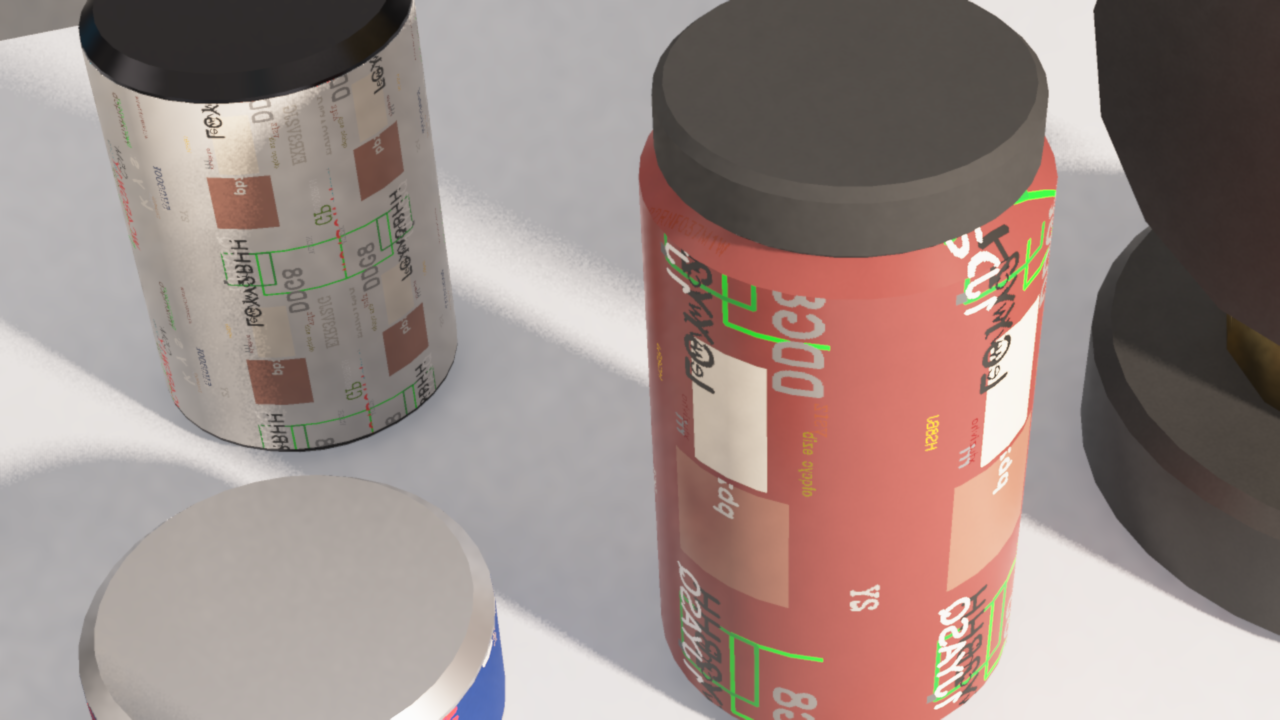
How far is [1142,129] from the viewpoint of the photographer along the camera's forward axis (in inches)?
17.09

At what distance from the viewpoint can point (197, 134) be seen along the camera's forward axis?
0.453m

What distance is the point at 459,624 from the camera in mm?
429

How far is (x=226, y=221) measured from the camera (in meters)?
0.468

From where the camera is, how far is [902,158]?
356 mm

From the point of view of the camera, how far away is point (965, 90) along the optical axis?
370mm

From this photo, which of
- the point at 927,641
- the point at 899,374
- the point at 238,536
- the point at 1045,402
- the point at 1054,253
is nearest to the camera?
the point at 899,374

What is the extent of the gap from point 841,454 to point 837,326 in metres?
0.030

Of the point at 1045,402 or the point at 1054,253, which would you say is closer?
the point at 1045,402

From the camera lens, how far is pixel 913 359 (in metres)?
0.371

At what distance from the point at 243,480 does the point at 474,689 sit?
0.114 meters

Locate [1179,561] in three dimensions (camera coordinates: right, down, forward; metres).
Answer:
(0.118, 0.044, 0.468)

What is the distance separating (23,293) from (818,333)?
283 mm

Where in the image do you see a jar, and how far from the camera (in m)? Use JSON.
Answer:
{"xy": [843, 348], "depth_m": 0.368}

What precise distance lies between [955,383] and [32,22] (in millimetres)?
1908

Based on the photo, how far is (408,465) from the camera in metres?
0.515

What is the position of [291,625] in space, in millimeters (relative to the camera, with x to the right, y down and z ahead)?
(-70, 54, 431)

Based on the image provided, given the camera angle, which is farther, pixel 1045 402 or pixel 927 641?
pixel 1045 402
